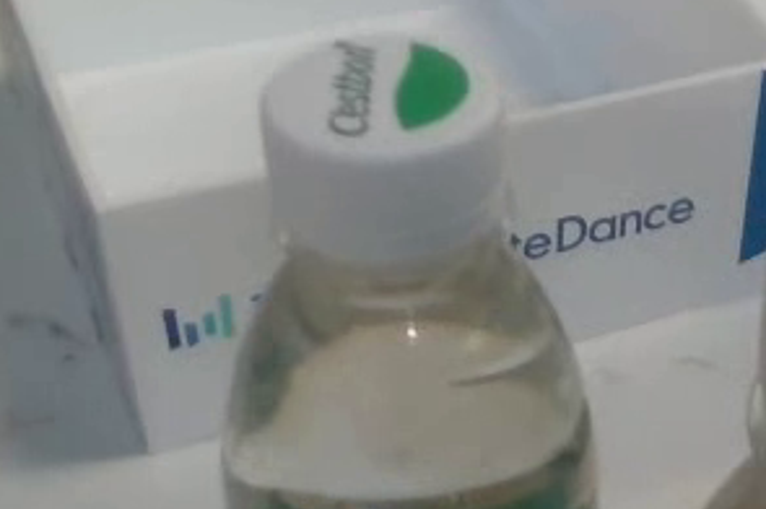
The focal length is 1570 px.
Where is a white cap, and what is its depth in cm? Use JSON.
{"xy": [383, 128], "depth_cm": 19.9}
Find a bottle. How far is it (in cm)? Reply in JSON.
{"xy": [411, 499], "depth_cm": 22.4}
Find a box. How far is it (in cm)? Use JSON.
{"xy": [723, 27], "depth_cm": 46.9}
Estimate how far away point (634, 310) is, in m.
0.464
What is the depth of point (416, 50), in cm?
21.3
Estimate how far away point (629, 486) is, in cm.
42.2
